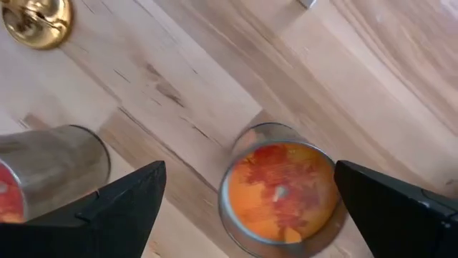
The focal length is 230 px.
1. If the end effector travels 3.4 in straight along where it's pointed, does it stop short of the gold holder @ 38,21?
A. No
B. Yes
B
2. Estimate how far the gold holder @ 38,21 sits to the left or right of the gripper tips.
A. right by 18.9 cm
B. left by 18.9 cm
B
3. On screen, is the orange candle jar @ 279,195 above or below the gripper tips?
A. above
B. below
B
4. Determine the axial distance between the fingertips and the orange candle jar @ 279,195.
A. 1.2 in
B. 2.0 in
A
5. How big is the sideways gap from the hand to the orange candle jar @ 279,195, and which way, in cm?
right by 1.9 cm
